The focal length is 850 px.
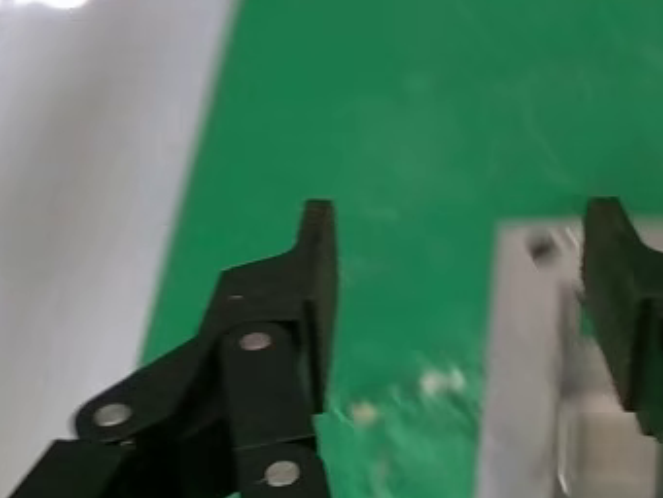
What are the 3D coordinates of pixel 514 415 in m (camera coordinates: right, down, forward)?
(0.047, 0.043, 0.217)

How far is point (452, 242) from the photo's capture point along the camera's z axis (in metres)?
0.258

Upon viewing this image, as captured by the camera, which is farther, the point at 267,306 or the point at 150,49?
the point at 150,49

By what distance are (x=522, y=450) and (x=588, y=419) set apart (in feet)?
0.062

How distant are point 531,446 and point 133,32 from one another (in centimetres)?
39.6

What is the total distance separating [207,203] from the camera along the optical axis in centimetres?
30.4

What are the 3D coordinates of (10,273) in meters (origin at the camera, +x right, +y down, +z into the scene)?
(-0.166, 0.012, 0.458)

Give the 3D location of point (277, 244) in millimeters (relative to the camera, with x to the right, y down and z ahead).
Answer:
(-17, -2, 284)

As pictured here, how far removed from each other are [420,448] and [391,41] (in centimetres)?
14.5

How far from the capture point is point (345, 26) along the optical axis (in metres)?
0.314

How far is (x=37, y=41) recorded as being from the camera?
0.555m

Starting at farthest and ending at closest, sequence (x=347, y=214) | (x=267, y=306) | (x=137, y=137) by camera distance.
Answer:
1. (x=137, y=137)
2. (x=347, y=214)
3. (x=267, y=306)

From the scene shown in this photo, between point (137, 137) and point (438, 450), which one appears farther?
point (137, 137)

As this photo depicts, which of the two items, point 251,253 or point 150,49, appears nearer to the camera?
point 251,253

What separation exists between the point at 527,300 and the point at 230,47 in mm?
170

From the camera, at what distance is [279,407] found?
0.347ft

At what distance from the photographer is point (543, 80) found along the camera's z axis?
0.267m

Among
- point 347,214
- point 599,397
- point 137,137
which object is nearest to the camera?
point 599,397

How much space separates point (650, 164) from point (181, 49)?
1.070 feet

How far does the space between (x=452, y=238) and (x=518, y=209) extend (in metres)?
0.022

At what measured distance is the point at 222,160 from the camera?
0.309m

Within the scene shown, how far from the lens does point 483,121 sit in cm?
27.1

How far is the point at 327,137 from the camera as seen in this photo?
11.60 inches
